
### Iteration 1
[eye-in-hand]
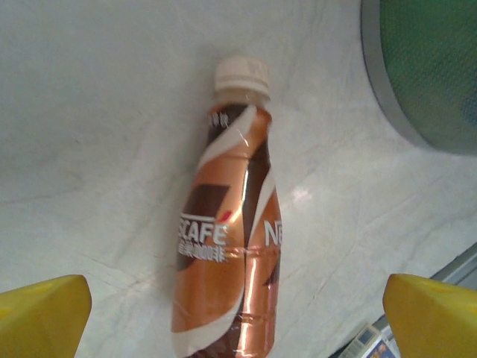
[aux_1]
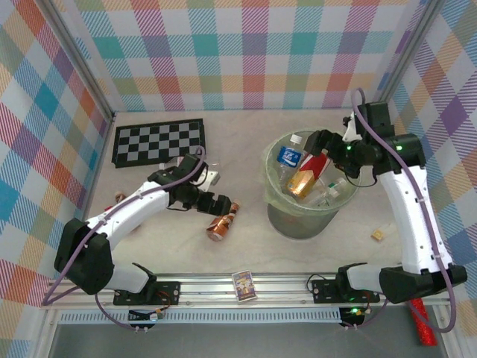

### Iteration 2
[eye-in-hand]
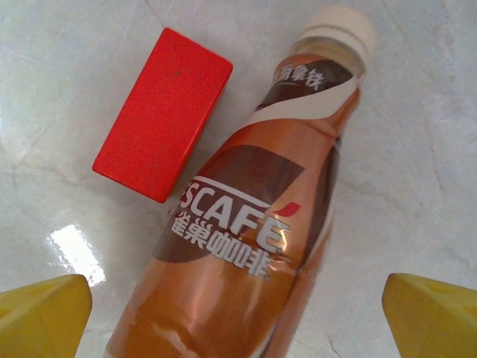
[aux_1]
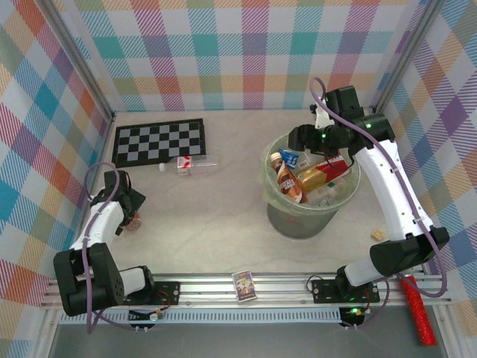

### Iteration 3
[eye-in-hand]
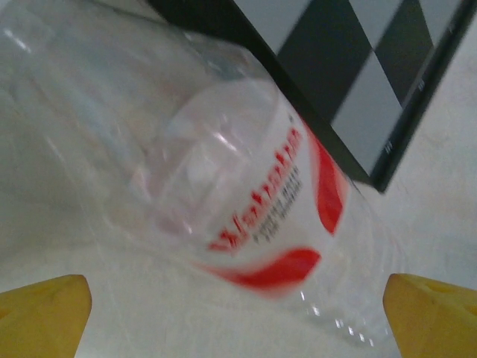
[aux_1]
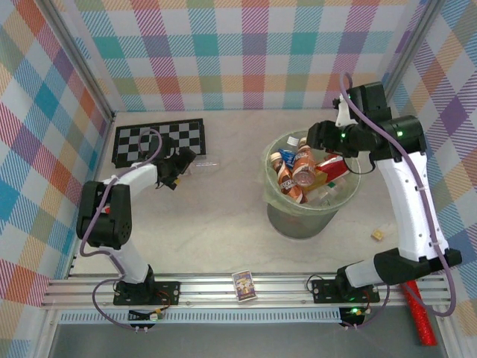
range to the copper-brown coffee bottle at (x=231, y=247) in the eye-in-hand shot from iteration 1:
5.5 in.
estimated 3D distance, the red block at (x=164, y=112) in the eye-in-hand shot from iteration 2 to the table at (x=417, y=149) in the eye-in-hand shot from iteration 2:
5.2 in.
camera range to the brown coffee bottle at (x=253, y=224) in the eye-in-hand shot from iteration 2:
3.4 in.
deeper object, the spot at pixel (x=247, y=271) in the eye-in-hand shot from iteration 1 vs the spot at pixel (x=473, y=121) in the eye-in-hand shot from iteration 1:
The spot at pixel (x=473, y=121) in the eye-in-hand shot from iteration 1.
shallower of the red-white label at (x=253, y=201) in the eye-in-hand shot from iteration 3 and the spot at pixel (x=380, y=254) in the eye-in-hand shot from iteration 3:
The red-white label at (x=253, y=201) in the eye-in-hand shot from iteration 3.
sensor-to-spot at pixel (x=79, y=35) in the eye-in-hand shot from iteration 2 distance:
5.1 in.
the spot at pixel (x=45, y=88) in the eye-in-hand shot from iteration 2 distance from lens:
5.0 in.
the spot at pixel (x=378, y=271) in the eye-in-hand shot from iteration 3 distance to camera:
10.2 in.
